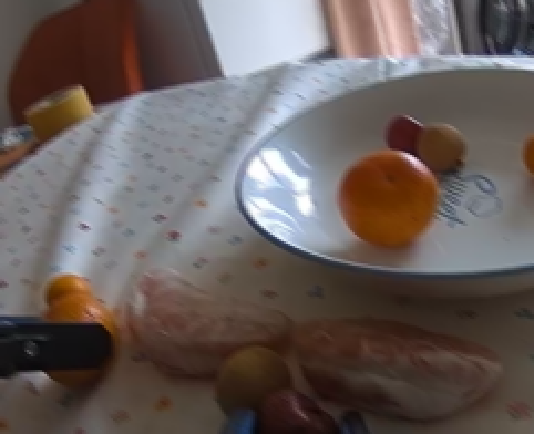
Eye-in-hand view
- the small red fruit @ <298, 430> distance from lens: 123 millimeters
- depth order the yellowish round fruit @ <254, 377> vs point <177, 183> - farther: Point <177, 183>
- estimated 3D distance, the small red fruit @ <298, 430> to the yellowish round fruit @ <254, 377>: 49 millimeters
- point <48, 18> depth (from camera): 1312 millimeters
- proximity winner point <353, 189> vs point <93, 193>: Point <353, 189>
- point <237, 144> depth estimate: 386 millimeters
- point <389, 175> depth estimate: 221 millimeters
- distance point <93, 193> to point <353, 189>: 236 millimeters
